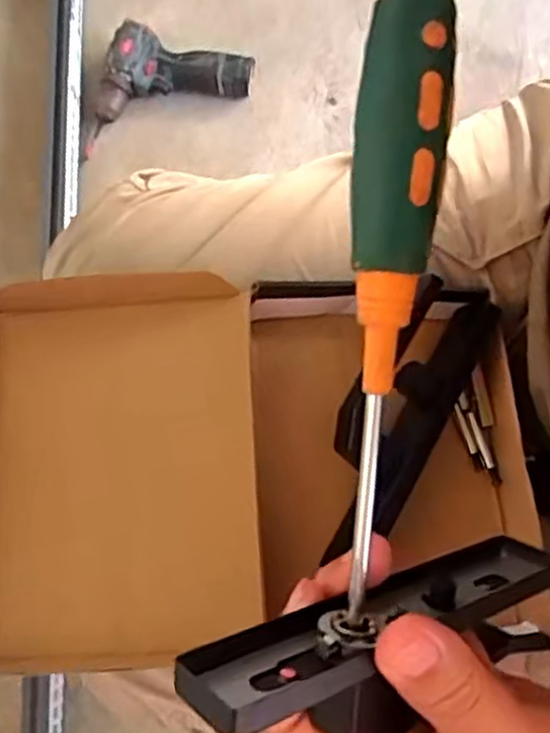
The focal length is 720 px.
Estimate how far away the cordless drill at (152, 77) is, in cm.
101.1
